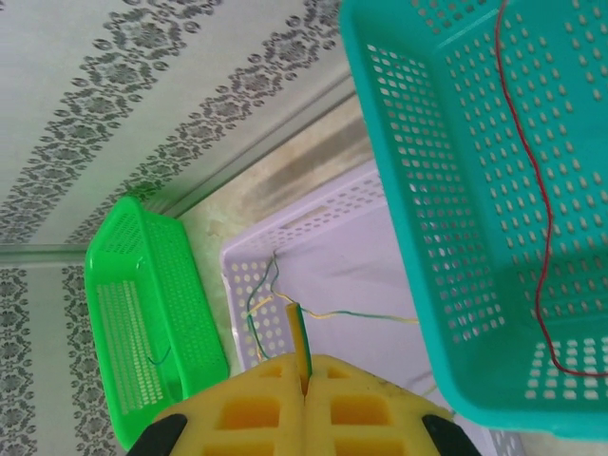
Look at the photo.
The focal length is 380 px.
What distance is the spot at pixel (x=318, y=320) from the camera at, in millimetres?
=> 458 millimetres
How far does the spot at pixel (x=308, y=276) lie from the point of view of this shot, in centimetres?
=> 47.0 centimetres
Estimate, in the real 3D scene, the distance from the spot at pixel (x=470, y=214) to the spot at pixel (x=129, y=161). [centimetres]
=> 46.3 centimetres
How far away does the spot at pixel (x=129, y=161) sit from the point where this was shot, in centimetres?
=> 54.2 centimetres
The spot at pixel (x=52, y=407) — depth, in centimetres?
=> 72.2 centimetres
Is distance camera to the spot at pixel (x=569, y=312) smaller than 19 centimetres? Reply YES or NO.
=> NO
